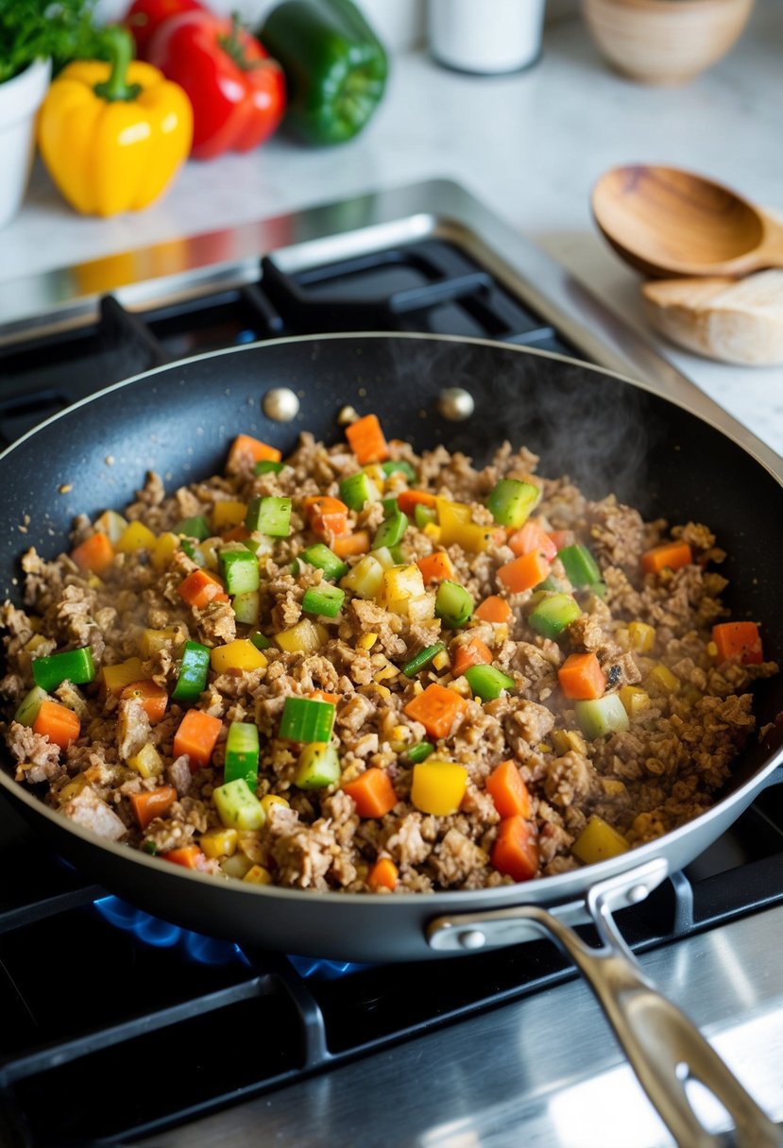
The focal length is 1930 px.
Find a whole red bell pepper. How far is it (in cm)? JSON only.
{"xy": [220, 80], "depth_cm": 102.5}
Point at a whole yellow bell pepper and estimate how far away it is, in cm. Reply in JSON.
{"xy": [113, 131], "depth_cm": 97.8}
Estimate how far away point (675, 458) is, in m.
0.84
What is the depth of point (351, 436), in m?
0.88
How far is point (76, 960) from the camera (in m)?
0.71
